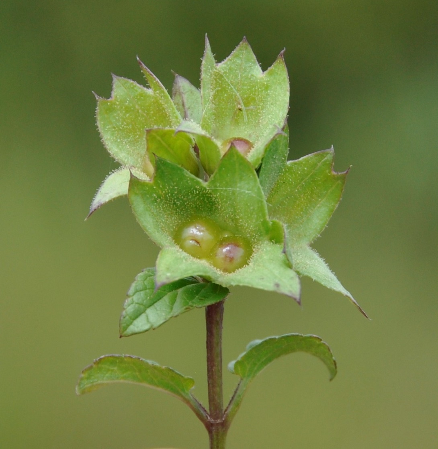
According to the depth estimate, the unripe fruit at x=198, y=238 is 0.08 m from the camera.
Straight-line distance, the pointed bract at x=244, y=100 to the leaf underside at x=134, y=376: 0.03 m.
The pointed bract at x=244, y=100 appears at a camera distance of 0.08 m.
